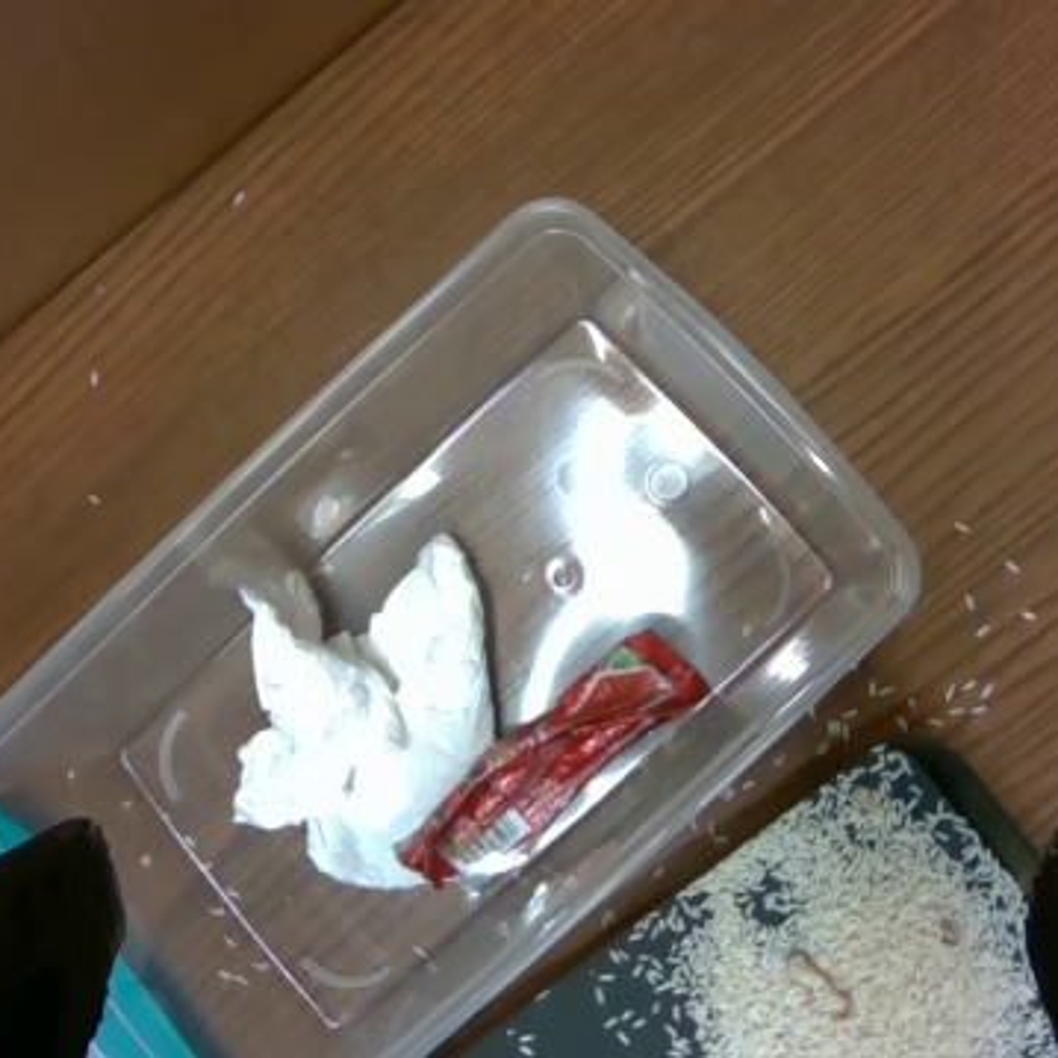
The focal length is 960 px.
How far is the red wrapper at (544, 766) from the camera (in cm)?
37.1
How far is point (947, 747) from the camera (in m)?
0.39
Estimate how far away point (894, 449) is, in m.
0.41
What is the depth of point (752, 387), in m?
0.31
